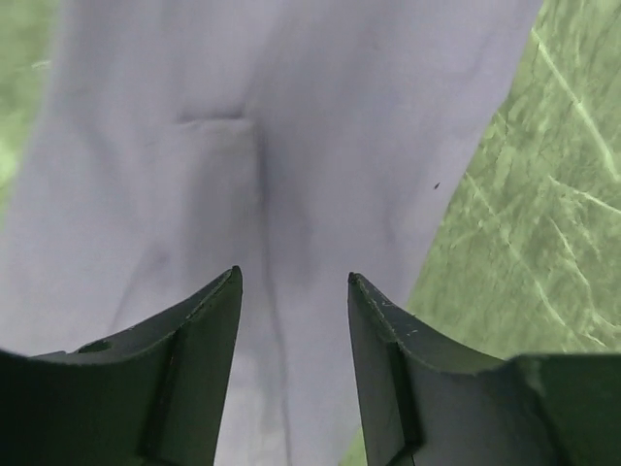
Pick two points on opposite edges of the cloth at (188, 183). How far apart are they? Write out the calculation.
True span ≈ 21.8 cm
Edge pixels: (29, 142), (429, 245)
Span in pixels = √((429 - 29)² + (245 - 142)²) = 413 px
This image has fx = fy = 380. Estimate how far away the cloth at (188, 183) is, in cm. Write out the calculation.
Depth = focal length × true span / span in pixels = 380 × 21.8 / 413 = 20.1 cm
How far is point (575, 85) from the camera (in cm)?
22.0
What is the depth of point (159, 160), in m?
0.194
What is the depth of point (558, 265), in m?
0.241
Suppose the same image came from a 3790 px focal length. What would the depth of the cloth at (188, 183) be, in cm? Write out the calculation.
Depth = focal length × true span / span in pixels = 3790 × 21.8 / 413 = 200.1 cm
